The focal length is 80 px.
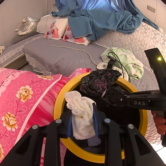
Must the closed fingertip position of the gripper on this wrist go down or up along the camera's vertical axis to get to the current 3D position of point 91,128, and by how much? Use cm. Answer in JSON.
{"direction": "down", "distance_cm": 2.0}

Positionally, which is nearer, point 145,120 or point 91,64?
point 145,120

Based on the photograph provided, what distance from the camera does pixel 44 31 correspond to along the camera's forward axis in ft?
4.30

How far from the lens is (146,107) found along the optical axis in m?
0.09

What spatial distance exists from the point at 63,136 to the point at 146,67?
2.928 ft

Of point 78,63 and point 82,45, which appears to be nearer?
point 78,63

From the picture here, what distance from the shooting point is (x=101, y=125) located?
2.76 inches

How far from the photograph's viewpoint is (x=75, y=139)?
0.511 ft

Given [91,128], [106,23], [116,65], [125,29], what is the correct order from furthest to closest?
[106,23] → [125,29] → [116,65] → [91,128]

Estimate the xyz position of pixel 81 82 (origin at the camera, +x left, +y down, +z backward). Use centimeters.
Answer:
(0.4, 0.0, -22.2)

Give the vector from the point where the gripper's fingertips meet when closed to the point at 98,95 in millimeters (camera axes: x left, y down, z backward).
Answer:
(-40, -9, -69)

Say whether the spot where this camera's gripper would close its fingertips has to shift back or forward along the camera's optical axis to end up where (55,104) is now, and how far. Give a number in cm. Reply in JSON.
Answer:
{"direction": "forward", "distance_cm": 4.6}

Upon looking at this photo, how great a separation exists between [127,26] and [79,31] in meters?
0.52

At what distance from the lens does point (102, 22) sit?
64.0cm

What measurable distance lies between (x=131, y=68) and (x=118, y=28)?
471mm

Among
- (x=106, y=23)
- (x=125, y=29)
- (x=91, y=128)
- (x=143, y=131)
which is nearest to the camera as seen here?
(x=91, y=128)

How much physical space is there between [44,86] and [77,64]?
32.4 centimetres

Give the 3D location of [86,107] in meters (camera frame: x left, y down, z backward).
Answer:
(-0.005, 0.034, -0.107)

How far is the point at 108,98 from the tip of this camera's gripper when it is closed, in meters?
0.09

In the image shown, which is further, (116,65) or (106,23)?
(106,23)

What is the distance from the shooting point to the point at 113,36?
68.1 centimetres

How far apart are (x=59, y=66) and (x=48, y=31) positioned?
0.88 m

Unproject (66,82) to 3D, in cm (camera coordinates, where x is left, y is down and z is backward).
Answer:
(5.1, -0.2, -23.8)

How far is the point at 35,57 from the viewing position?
64.9 centimetres

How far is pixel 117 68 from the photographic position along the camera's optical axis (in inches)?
17.12

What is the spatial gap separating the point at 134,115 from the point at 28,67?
4.931 ft

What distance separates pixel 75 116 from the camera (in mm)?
99
